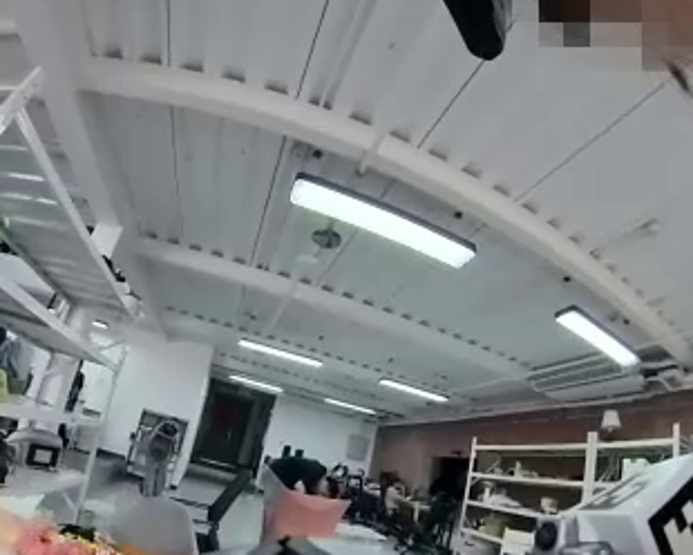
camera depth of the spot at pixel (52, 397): 1.83 meters.
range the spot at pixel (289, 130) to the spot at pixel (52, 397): 2.49 meters.
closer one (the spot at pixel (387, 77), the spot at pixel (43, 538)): The spot at pixel (43, 538).
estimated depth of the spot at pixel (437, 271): 3.12 meters.
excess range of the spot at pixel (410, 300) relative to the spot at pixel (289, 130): 1.77 meters.
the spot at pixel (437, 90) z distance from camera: 1.77 meters.
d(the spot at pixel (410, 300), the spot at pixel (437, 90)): 2.21 meters.
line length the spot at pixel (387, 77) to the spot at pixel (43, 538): 2.12 meters.
